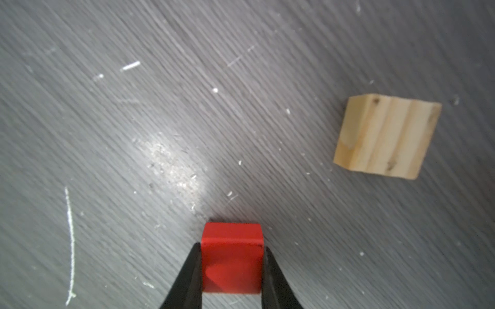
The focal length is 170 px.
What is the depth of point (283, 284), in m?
0.07
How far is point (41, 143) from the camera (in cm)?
9.2
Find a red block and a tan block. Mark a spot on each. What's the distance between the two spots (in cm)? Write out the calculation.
Red block: at (232, 245), depth ≈ 8.2 cm
Tan block: at (387, 129), depth ≈ 6.7 cm
Difference in the image plane ≈ 7.8 cm
Depth difference = 8.2 - 6.7 = 1.5 cm
Straight-line distance = √(difference in the image plane² + depth difference²) = √(7.8² + 1.5²) = 7.9 cm
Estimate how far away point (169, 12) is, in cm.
7.6
